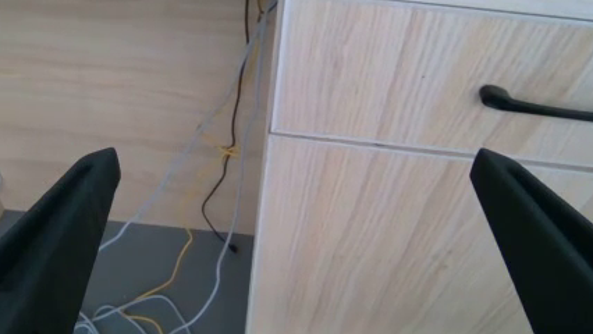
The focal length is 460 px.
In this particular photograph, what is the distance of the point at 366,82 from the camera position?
33.5 cm

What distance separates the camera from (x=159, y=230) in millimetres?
1307

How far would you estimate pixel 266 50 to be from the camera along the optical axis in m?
0.905

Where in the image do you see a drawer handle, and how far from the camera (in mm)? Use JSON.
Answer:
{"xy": [564, 113], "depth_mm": 330}

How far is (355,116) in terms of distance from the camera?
0.358 metres

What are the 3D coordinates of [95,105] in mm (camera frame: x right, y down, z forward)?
(-463, -141, 1039)

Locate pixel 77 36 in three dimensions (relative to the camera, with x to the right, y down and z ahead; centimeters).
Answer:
(-44.6, -26.4, 92.0)

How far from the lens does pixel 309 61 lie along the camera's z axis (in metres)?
0.325

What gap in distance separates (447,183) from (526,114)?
8.6 cm

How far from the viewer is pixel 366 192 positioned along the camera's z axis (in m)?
0.421

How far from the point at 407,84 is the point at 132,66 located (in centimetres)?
77.1

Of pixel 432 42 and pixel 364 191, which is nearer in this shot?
pixel 432 42

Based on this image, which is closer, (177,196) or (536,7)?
(536,7)

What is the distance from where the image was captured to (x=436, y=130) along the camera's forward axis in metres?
0.365

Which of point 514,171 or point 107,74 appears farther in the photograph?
point 107,74

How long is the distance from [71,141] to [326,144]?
3.103 ft

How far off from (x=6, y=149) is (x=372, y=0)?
46.37 inches

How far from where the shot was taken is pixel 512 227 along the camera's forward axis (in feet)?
0.375
